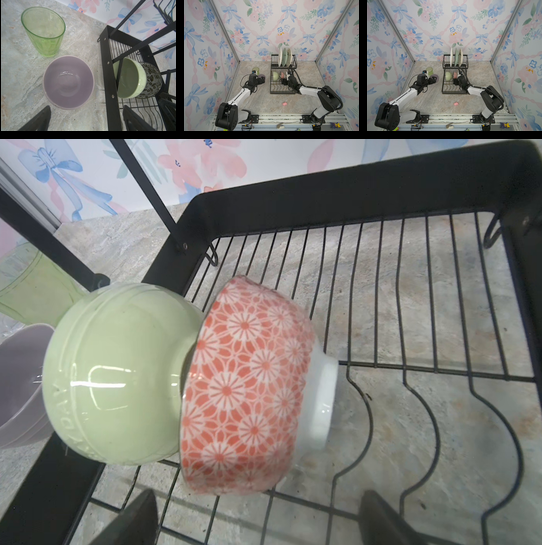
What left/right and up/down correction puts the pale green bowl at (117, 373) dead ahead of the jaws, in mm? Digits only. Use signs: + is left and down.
[68, -23]

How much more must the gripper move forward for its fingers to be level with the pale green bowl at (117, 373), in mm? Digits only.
50

